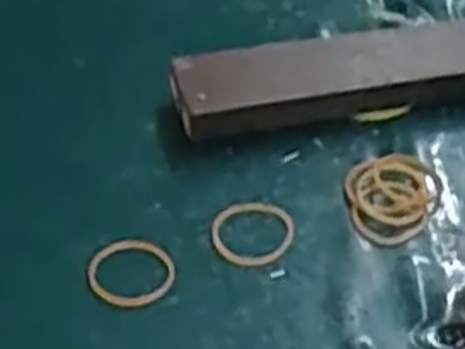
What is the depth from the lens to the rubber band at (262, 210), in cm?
39.7
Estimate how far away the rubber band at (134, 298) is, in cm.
38.2
